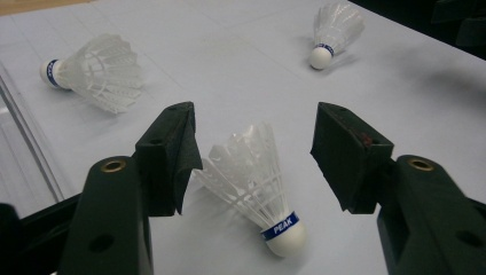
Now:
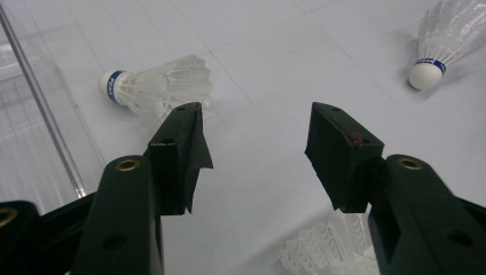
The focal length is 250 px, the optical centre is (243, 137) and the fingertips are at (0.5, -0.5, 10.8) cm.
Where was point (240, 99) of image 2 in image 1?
[168, 82]
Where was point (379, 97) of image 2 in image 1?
[288, 76]
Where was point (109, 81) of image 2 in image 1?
[48, 69]
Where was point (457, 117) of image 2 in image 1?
[353, 86]
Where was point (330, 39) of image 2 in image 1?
[246, 43]
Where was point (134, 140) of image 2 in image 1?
[71, 115]
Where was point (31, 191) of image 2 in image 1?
out of view
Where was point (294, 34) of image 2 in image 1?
[216, 41]
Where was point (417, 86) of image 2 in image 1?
[318, 66]
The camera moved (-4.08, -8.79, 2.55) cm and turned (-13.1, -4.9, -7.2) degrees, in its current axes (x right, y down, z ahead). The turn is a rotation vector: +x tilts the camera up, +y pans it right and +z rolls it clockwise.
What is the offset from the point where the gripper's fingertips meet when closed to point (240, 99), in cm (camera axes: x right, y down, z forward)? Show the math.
In image 1: (168, 82)
Lens distortion: small
Corrected for the turn = (168, 82) rotated by (13.1, 4.9, 7.2) degrees = (197, 11)
Shift in y = 11 - 99 = -88 px
Pixels from centre = 11 - 137 = -126 px
Depth = (focal length * move down - pixels from centre * move ahead) / shift = (250 * (-8.79) - (-126) * 2.55) / (-88) = (-2197.5 - (-321.3)) / (-88) = -1876.2 / (-88) = 21.3 cm
Right of the camera = (x - centre x) * depth / focal length = (240 - 243) * 21.3 / 250 = -0.3 cm
Down from the camera = (y - centre y) * depth / focal length = (99 - 137) * 21.3 / 250 = -3.2 cm
Offset = (right, down, depth) - fingertips = (-0.3, -3.2, 21.3) - (0.5, -0.5, 10.8) = (-0.8, -2.7, 10.5) cm
Between the fingers? no
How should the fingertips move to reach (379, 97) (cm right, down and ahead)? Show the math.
In image 1: (288, 76)
Lens distortion: small
Corrected for the turn = (288, 76) rotated by (13.1, 4.9, 7.2) degrees = (327, 17)
Shift in y = 17 - 97 = -80 px
Pixels from centre = 17 - 137 = -120 px
Depth = (focal length * move down - pixels from centre * move ahead) / shift = (250 * (-8.79) - (-120) * 2.55) / (-80) = (-2197.5 - (-306)) / (-80) = -1891.5 / (-80) = 23.6 cm
Right of the camera ~ 13.0 cm
Down from the camera ~ -3.8 cm
Offset = (right, down, depth) - fingertips = (13.0, -3.8, 23.6) - (0.5, -0.5, 10.8) = (12.5, -3.3, 12.8) cm
Between the fingers? no
